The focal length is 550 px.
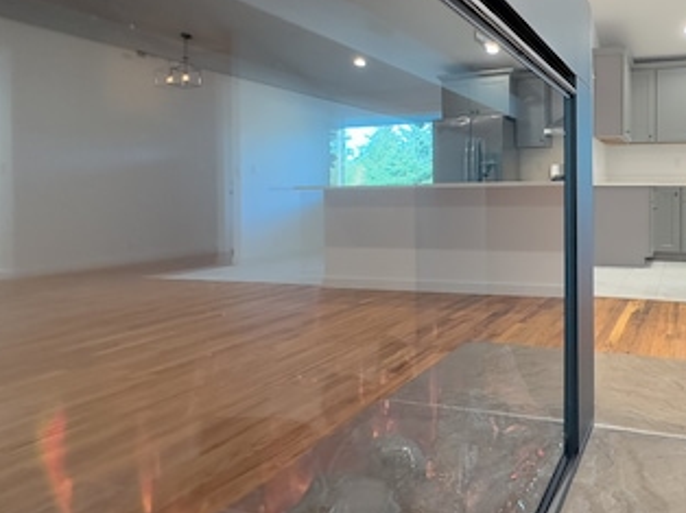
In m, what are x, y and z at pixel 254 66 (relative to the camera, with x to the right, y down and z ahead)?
(-0.26, -0.62, 1.84)

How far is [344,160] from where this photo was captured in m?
2.04

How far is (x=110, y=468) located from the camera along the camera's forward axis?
61.7 inches

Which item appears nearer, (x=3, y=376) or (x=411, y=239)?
(x=3, y=376)

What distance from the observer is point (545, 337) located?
2.50 m

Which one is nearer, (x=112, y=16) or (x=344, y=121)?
(x=112, y=16)

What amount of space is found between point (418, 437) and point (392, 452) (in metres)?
0.12

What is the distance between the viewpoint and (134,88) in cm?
155

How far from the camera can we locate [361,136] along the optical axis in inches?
79.7

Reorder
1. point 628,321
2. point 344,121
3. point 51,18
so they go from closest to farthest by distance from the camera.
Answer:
point 51,18
point 344,121
point 628,321

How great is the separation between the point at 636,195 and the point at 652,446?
3.96m

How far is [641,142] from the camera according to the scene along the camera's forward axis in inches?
231

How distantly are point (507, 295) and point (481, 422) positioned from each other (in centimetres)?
204

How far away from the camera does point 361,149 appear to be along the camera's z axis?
2065 mm

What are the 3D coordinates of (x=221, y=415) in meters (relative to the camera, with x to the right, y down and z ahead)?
(-0.33, 0.48, 1.88)

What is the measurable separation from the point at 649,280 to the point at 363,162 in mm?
3469

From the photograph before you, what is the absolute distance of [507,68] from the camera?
1.42 m

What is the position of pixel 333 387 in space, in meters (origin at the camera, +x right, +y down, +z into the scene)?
(0.00, 0.47, 2.12)

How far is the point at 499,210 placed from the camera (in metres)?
3.72

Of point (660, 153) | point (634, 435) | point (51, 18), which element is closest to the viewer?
point (51, 18)

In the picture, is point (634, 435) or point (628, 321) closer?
point (634, 435)

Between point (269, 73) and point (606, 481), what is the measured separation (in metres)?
1.60

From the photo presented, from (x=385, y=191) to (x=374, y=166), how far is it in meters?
0.48
